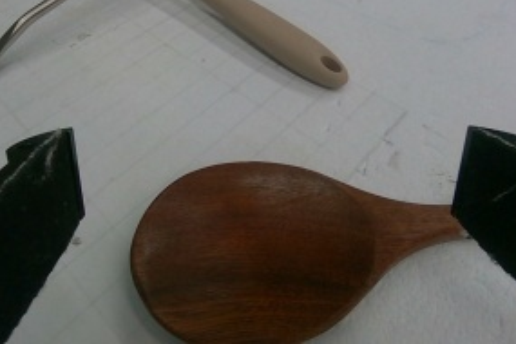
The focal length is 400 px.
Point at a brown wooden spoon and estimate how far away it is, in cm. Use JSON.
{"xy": [265, 247], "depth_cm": 14.6}
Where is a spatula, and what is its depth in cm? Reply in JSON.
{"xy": [290, 46], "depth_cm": 21.7}
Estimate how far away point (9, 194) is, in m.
0.064
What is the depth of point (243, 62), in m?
0.231
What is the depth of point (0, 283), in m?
0.062
